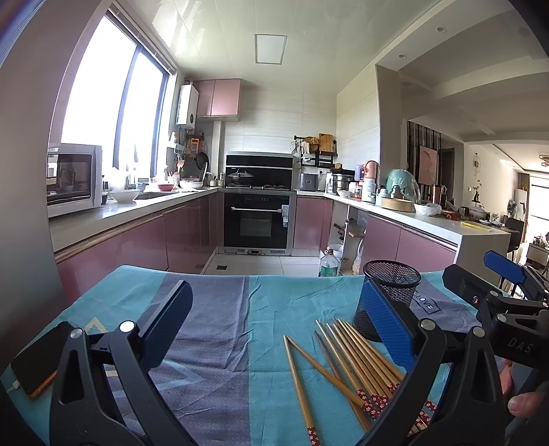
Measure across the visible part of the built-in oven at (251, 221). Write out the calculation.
Physical span ~ 81.5 cm
Endpoints: (222, 220), (293, 223)
Span in the image = sqrt((293 - 222)**2 + (223 - 220)**2) = 71 px
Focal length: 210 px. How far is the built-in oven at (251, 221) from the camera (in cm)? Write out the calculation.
Depth = focal length * physical span / span in the image = 210 * 81.5 / 71 = 241.1 cm
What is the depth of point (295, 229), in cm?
244.7
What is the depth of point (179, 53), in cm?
151.5
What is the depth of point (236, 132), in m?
2.675
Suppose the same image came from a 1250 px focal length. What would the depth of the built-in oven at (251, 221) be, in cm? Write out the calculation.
Depth = focal length * physical span / span in the image = 1250 * 81.5 / 71 = 1434.9 cm
